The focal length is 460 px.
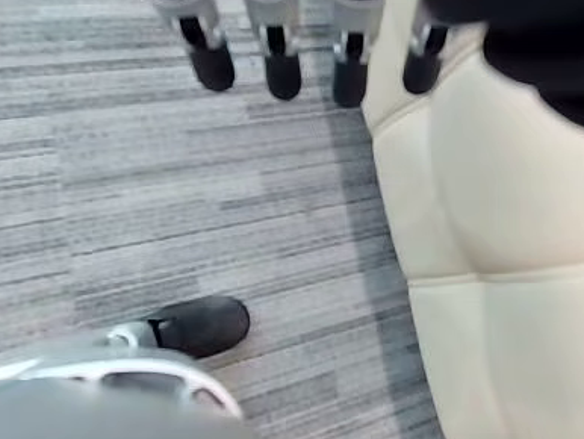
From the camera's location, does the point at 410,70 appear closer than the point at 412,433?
Yes

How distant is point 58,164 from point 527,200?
510 millimetres

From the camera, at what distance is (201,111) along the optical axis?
0.604m

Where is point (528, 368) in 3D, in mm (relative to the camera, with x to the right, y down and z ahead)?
(179, 112, 339)

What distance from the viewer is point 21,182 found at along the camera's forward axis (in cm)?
55.8

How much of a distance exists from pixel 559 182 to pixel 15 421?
312 millimetres

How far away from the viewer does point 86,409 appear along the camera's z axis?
17.8cm

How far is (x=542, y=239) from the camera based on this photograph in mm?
307

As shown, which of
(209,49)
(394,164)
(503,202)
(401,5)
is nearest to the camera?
(209,49)

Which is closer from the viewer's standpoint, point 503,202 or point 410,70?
point 410,70

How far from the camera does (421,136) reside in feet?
1.388

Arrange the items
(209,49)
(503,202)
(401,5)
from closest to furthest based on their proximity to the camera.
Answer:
(209,49) < (503,202) < (401,5)

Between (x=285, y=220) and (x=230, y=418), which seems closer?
(x=230, y=418)

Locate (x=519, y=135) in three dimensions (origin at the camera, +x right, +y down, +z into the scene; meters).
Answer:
(0.164, -0.060, 0.310)

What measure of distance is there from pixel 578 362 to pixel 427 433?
35.0 cm

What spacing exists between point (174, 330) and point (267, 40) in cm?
42.3

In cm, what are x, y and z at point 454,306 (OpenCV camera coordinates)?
(15.6, 8.3, 43.1)

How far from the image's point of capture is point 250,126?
614 millimetres

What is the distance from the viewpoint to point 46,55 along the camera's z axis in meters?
0.579

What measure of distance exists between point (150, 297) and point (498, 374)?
1.260 feet

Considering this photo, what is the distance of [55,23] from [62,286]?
0.320 meters

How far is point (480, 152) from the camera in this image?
341 millimetres

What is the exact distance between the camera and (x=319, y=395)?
0.582 m
